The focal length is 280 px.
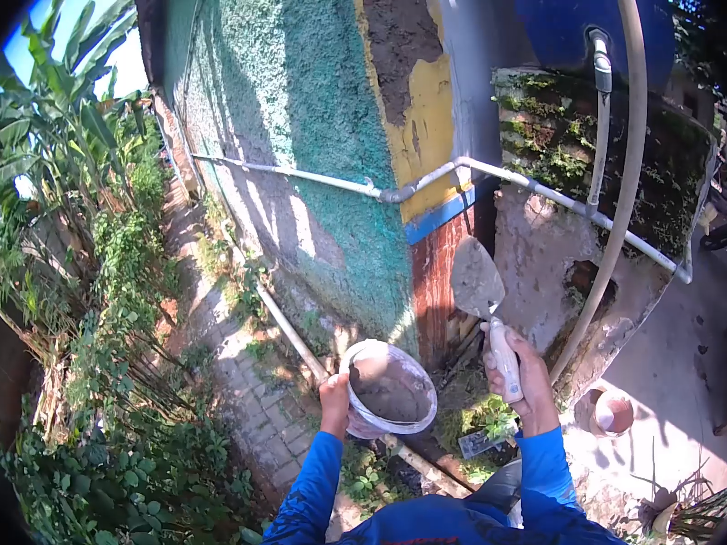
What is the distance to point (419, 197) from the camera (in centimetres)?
71.0

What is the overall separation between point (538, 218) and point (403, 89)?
1.558ft

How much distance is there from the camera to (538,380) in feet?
0.97

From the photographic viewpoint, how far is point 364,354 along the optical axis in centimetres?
68.9

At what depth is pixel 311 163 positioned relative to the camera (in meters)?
0.88

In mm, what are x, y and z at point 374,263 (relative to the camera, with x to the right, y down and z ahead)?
(36, -29, 957)

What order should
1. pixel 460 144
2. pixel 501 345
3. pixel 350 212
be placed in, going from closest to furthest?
pixel 501 345 → pixel 460 144 → pixel 350 212

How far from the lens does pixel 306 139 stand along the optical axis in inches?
31.92

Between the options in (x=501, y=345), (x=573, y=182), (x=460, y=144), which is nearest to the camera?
(x=501, y=345)

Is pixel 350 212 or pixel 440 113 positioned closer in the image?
pixel 440 113

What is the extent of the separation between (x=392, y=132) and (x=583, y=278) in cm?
65.3

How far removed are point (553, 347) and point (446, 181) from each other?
712 millimetres

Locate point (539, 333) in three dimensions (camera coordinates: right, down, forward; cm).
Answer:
(64.2, 22.2, 86.4)

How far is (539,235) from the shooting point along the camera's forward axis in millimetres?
667

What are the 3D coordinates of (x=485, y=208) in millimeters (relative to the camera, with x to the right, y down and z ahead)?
(441, -234, 928)

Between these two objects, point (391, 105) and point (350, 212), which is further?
point (350, 212)

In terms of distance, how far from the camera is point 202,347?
2.04 meters

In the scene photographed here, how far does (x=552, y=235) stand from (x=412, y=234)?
39.0cm

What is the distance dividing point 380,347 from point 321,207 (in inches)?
22.53

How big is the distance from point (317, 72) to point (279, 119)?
0.35 metres

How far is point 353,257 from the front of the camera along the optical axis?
3.476ft

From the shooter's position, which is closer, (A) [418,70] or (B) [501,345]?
(B) [501,345]

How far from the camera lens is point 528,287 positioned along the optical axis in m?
0.81
